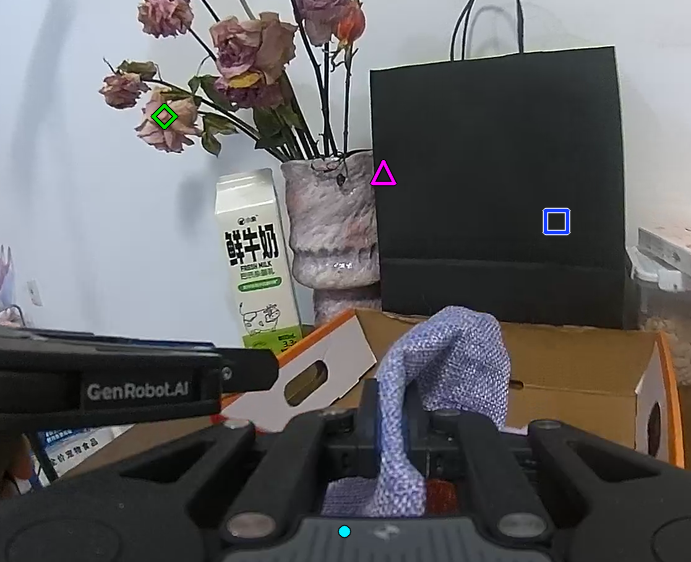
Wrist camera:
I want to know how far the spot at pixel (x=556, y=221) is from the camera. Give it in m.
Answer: About 0.381 m.
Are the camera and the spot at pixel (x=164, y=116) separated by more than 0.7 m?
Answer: No.
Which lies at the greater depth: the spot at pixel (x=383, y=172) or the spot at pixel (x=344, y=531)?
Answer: The spot at pixel (x=383, y=172).
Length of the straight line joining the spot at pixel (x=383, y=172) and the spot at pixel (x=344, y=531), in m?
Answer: About 0.432 m.
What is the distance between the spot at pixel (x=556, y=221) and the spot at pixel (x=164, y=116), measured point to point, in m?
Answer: About 0.397 m.
